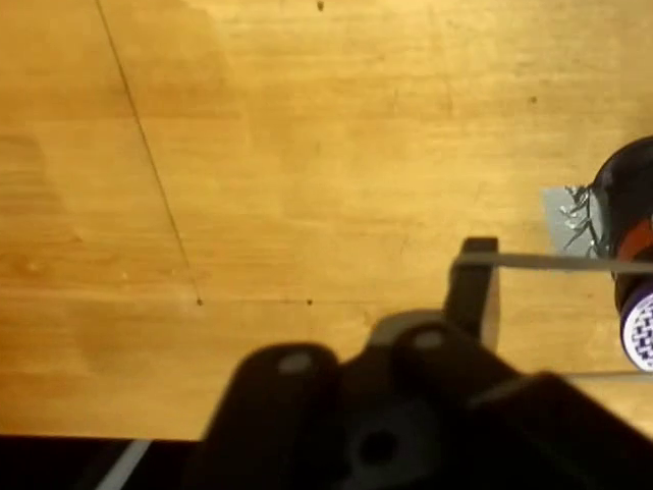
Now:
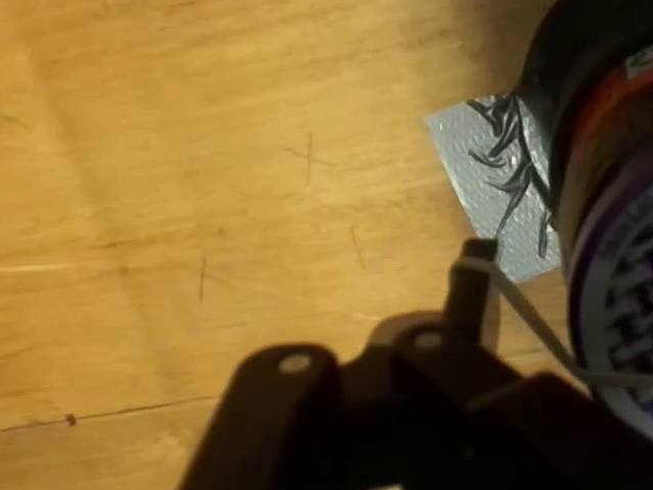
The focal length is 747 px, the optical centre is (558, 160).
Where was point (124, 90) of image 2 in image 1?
[389, 150]
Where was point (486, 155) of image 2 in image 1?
[567, 211]
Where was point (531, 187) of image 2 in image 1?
[587, 231]
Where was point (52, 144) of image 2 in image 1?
[343, 168]
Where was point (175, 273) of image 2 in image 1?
[390, 239]
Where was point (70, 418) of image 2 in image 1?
[309, 301]
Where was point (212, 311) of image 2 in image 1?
[404, 260]
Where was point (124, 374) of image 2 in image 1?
[347, 284]
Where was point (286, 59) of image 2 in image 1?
[477, 151]
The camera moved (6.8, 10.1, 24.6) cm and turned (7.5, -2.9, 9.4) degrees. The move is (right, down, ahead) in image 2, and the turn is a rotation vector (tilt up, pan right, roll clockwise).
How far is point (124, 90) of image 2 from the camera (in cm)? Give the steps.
Same point in image 1: (389, 150)
Lens distortion: small
Corrected for the turn = (389, 150) rotated by (-7.5, 2.9, -9.4) degrees = (436, 272)
Shift in x = 436 − 124 = 312 px
Pixels from centre = 436 − 558 = -122 px
Depth = (focal length × move right − pixels from centre × move ahead) / shift = (747 × 6.8 − (-122) × 24.6) / 312 = (5079.6 − (-3001.2)) / 312 = 8080.8 / 312 = 25.9 cm
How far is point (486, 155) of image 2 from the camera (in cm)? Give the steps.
Same point in image 1: (567, 211)
Lens distortion: small
Corrected for the turn = (567, 211) rotated by (-7.5, 2.9, -9.4) degrees = (622, 305)
Shift in y = 305 − 155 = 150 px
Pixels from centre = 305 − 160 = 145 px
Depth = (focal length × move down − pixels from centre × move ahead) / shift = (747 × 10.1 − 145 × 24.6) / 150 = (7544.7 − 3567) / 150 = 3977.7 / 150 = 26.5 cm
